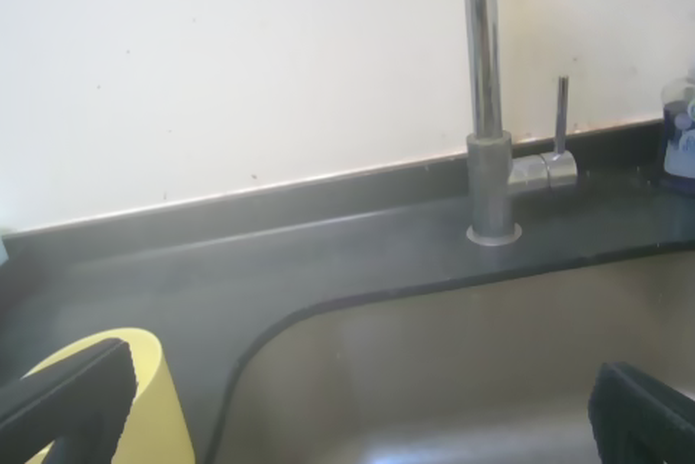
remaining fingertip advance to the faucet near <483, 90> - 30.6 cm
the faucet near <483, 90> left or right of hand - Right
